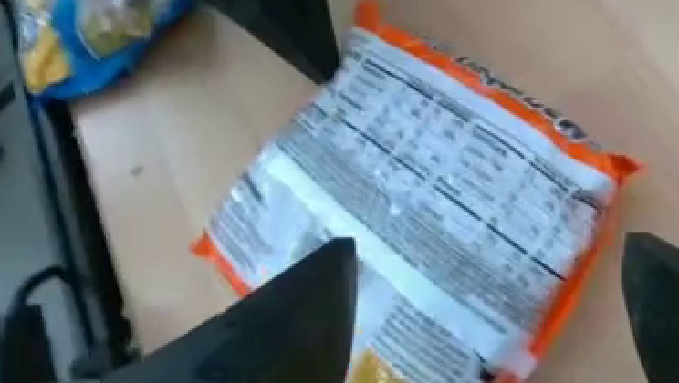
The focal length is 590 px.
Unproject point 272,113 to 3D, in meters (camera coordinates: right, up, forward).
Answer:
(-0.027, 0.033, 0.258)

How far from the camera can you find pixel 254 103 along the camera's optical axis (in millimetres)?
264

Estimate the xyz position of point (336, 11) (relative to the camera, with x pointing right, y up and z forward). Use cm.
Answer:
(-0.1, 7.5, 24.9)

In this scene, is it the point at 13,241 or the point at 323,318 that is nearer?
the point at 323,318

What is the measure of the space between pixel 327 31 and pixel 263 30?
0.079ft

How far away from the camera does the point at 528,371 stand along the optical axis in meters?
0.177

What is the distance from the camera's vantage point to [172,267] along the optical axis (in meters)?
0.271

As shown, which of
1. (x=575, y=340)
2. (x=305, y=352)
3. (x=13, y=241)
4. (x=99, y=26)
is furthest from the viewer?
(x=13, y=241)

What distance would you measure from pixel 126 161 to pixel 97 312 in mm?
70

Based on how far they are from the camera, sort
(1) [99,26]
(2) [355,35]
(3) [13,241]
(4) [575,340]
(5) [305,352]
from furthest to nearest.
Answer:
1. (3) [13,241]
2. (1) [99,26]
3. (2) [355,35]
4. (4) [575,340]
5. (5) [305,352]

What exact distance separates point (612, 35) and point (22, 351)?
25.2 cm

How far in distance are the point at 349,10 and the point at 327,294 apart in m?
0.184

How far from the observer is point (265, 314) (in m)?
0.076

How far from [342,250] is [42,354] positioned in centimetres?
21.0

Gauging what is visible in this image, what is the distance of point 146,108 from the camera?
0.983 feet

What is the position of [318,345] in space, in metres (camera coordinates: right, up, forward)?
(-0.002, -0.019, 0.077)

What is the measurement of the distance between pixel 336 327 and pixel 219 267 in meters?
0.170

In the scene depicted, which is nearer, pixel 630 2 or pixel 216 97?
pixel 630 2

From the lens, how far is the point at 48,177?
320 mm

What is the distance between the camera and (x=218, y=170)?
0.879ft

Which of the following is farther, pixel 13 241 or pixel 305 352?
pixel 13 241

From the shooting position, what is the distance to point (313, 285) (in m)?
0.085

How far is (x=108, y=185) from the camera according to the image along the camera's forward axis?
0.303 metres
